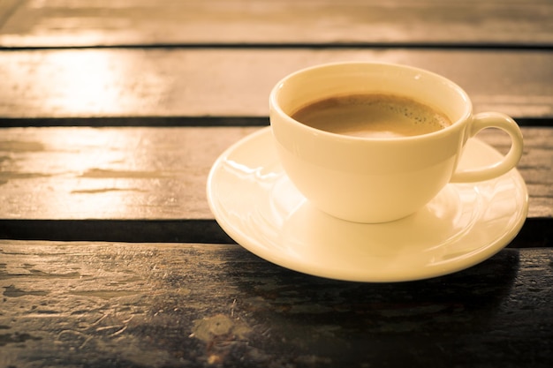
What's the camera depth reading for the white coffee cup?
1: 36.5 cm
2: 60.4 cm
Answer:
1
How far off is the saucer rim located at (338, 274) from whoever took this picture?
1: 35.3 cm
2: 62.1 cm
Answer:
1
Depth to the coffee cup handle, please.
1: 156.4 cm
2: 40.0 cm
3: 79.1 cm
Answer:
2
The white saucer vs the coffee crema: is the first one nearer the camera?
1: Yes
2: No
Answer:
1
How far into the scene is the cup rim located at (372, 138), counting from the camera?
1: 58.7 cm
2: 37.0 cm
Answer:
2
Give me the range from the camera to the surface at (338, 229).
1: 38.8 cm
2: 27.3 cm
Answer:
1
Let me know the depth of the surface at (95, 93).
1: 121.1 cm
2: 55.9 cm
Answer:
2
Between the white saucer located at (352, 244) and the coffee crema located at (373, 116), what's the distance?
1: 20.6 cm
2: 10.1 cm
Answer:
2
